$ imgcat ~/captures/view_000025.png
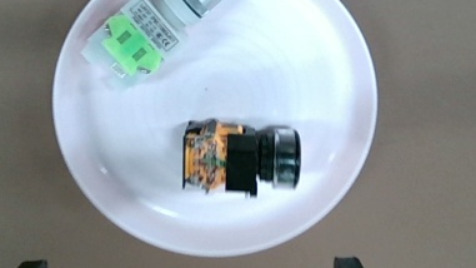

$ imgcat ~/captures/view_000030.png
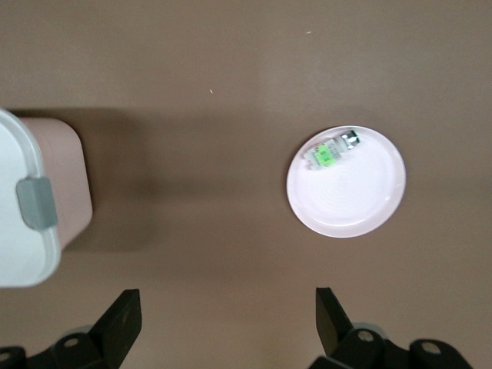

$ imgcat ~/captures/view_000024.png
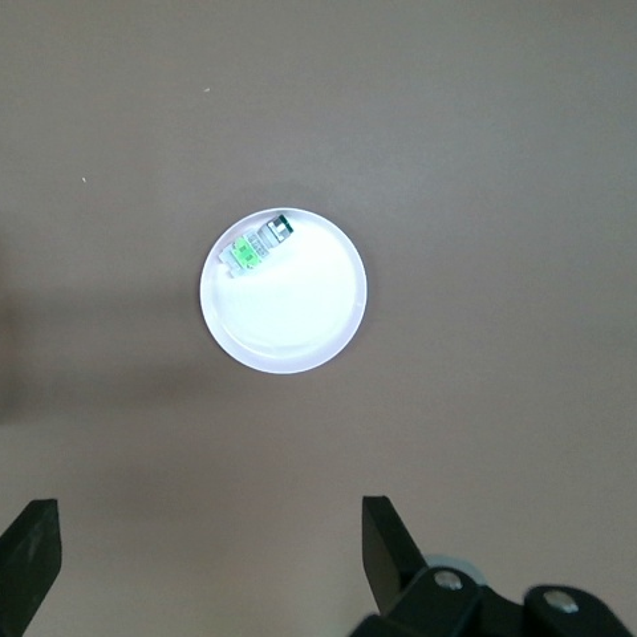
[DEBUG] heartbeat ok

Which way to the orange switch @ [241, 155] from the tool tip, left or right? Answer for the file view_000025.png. right
